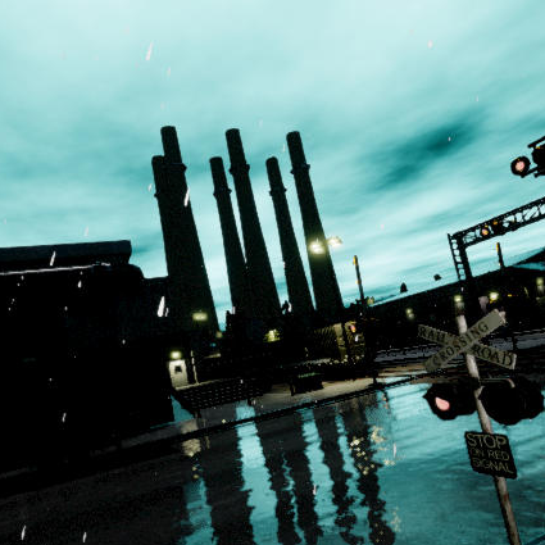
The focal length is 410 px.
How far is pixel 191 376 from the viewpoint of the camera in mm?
36864

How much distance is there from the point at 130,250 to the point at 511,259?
2218 inches

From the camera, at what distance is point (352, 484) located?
8.70 metres

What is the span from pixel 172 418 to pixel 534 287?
5293 cm

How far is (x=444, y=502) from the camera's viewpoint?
7.11 metres

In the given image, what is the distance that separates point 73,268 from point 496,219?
2662cm

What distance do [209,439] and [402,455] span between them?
9.32 meters

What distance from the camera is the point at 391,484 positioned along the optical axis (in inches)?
329

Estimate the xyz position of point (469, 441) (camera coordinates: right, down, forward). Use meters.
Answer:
(2.07, 1.83, 4.41)

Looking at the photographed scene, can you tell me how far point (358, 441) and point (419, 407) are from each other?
5.02 metres

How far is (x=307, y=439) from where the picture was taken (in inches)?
544

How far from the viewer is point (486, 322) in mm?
4161

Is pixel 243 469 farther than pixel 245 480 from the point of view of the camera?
Yes

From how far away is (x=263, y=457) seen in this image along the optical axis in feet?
40.3

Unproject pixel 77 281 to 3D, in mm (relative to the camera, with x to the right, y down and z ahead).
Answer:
(-10266, 579, 20627)

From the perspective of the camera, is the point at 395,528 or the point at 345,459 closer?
the point at 395,528

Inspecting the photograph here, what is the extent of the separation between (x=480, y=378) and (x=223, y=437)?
14.2m

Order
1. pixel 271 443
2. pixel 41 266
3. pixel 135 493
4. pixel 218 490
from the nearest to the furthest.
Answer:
1. pixel 218 490
2. pixel 135 493
3. pixel 271 443
4. pixel 41 266

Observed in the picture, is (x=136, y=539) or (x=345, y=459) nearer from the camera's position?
(x=136, y=539)

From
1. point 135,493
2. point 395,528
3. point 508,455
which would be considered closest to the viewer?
point 508,455

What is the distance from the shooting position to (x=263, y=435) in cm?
1575

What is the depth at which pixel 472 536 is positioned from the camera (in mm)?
5805

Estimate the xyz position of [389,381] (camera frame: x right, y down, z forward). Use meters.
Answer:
(6.76, 6.62, 24.41)
